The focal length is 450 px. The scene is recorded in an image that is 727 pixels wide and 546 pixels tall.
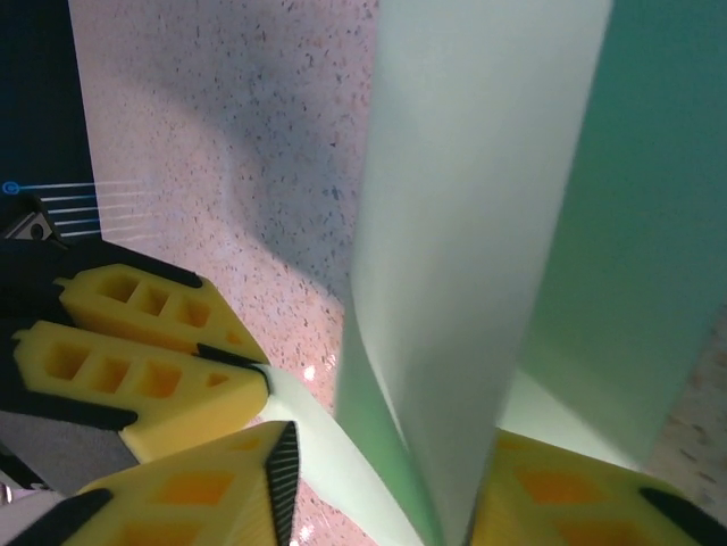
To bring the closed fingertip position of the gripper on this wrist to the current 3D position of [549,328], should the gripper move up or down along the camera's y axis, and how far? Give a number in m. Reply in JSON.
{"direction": "up", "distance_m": 0.023}

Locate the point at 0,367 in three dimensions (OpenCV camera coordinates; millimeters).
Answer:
(-87, 21, 105)

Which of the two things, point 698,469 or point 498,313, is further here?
point 498,313

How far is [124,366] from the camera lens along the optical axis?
118 millimetres

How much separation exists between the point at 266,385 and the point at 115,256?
0.063 m

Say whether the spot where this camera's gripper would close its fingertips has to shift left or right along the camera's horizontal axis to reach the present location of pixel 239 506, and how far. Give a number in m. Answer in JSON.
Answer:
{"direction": "left", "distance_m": 0.018}

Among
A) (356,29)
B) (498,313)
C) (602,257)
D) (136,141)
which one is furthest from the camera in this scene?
(136,141)

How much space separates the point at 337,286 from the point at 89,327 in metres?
0.079

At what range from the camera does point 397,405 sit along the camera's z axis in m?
0.147

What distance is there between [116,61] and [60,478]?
1.190ft

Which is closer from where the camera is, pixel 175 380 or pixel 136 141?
pixel 175 380

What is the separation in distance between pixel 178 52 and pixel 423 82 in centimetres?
19.5

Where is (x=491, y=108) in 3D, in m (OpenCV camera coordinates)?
(0.028, -0.037, 0.098)

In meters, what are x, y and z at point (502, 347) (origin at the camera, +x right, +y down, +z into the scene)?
(0.034, 0.017, 0.108)

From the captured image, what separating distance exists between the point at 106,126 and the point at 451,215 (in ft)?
1.528

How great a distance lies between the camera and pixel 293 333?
19.9 cm

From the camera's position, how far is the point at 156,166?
0.328m

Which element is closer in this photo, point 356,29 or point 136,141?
point 356,29

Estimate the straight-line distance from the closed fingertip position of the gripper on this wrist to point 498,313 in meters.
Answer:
0.043

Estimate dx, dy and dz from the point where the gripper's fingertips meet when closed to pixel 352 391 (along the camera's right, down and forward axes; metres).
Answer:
(-0.006, 0.009, 0.075)

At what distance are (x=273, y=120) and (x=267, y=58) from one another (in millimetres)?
23

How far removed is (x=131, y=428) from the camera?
0.343ft

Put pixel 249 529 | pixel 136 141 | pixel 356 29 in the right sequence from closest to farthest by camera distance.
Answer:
pixel 249 529
pixel 356 29
pixel 136 141

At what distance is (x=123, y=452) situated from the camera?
4.25 inches

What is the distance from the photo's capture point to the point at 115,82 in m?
0.383

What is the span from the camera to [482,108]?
0.100m

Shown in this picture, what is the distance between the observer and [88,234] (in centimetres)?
65.9
